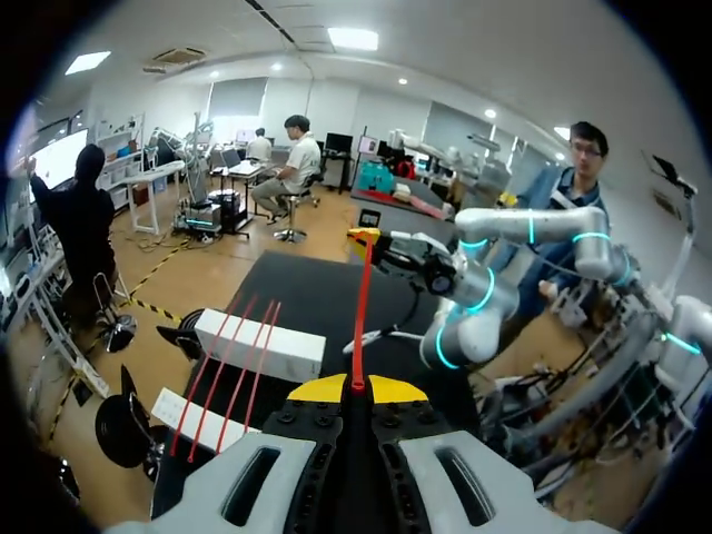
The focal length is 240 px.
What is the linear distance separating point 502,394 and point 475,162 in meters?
2.169

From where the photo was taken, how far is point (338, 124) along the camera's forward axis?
4.235 m

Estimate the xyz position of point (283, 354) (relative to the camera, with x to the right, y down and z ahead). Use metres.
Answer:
(-0.147, 0.150, 0.409)

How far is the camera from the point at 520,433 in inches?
30.75

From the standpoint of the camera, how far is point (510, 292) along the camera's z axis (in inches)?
17.68

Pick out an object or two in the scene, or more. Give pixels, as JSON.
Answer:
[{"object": "red band", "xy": [362, 323]}]

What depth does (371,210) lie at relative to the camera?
1.798 metres

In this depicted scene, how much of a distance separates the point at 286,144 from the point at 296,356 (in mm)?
5303

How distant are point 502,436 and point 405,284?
937 millimetres

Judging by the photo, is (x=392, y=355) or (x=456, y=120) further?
(x=456, y=120)

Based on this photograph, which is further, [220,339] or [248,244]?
[248,244]

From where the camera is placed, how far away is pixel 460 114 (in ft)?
12.730

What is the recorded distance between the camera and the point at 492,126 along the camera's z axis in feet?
12.851

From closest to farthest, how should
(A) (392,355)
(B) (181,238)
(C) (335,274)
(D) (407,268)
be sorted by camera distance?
(D) (407,268) → (A) (392,355) → (C) (335,274) → (B) (181,238)

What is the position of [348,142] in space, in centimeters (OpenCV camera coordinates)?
(-23.9, -254.3, 403.4)

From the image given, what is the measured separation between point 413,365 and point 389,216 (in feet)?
4.682

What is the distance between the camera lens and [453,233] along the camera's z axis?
1857 mm

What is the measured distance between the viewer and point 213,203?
7.472 feet
